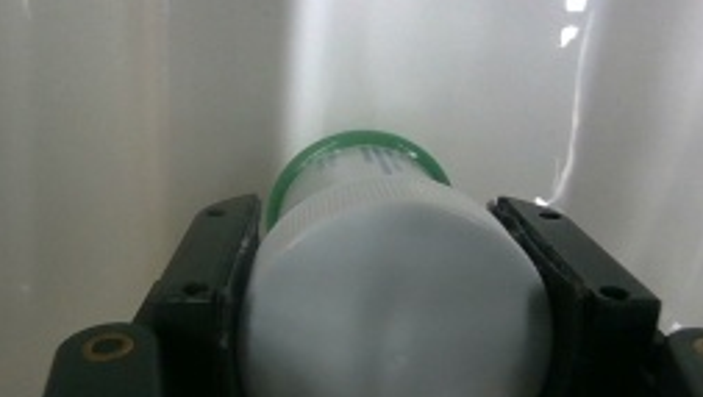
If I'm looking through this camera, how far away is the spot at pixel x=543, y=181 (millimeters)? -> 166
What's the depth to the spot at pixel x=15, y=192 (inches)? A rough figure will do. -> 6
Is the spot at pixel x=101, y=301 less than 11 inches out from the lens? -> Yes.
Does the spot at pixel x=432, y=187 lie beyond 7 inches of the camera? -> No.
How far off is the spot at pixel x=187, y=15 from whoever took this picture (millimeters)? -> 145
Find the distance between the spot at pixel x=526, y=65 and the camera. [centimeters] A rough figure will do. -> 16
